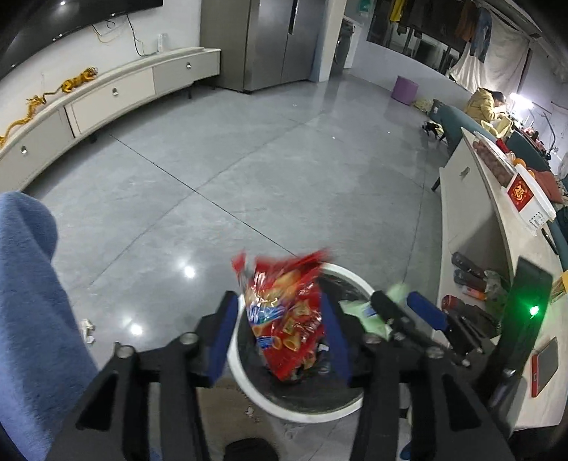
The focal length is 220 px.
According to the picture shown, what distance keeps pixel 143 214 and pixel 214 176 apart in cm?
31.8

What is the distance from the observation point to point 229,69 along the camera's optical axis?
133.8 cm

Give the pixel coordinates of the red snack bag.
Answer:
(285, 320)

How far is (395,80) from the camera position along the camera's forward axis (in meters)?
2.401

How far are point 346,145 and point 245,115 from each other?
63.2 cm

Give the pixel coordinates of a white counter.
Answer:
(500, 247)

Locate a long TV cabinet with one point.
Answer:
(113, 92)

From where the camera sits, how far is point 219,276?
1.947 ft

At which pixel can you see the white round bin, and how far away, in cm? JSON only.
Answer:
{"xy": [247, 388], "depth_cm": 22.3}

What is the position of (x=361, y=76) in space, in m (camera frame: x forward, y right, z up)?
(2.646, 1.195, 2.370)

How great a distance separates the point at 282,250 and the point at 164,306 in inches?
15.06

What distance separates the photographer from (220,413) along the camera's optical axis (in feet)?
1.087

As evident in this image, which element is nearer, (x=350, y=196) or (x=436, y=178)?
(x=350, y=196)

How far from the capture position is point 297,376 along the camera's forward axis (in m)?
0.394

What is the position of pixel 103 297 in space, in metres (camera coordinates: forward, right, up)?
(0.478, -0.542, -0.196)

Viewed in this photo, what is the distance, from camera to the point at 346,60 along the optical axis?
239.4cm

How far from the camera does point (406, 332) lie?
129 millimetres

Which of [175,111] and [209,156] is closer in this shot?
[209,156]

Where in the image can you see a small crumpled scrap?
(88, 329)

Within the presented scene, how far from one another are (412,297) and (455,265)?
0.535 metres

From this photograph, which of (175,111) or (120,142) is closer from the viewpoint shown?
(120,142)

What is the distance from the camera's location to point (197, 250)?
632mm
